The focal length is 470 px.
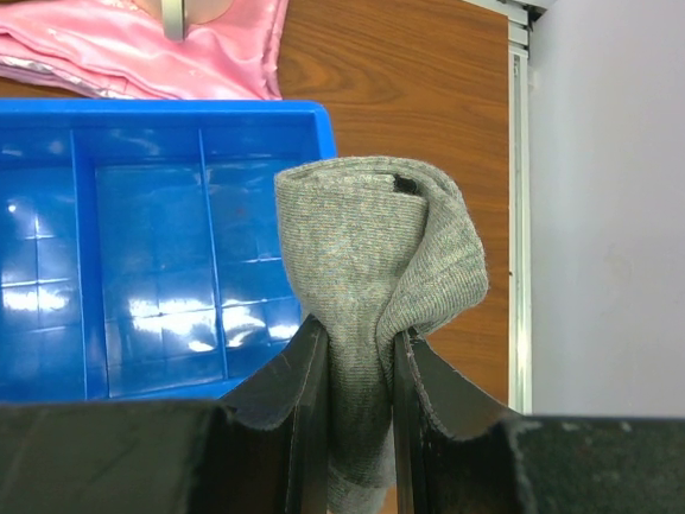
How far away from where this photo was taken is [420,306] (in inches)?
4.69

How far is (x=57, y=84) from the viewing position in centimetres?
37.8

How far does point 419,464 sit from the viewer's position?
2.34 inches

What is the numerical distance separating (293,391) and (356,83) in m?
0.424

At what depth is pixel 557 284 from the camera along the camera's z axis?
1.519 ft

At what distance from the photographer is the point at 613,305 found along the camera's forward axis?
39.0 cm

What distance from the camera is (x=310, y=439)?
74 mm

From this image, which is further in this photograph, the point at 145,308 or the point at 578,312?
the point at 578,312

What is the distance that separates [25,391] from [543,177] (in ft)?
1.672

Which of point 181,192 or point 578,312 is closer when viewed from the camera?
point 181,192

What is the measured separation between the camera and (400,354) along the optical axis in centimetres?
10.5

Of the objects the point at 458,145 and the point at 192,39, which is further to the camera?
the point at 458,145

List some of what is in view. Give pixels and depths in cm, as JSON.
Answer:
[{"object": "blue bin", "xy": [144, 245], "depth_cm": 37.1}, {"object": "grey knitted sock", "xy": [375, 257], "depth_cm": 12.3}]

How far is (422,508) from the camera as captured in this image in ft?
0.214

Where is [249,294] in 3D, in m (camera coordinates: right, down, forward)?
(-0.074, 0.031, 0.381)

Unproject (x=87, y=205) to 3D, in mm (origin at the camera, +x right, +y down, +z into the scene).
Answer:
(-187, -37, 350)

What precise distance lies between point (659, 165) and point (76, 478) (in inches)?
17.48

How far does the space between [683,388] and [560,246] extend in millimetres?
184
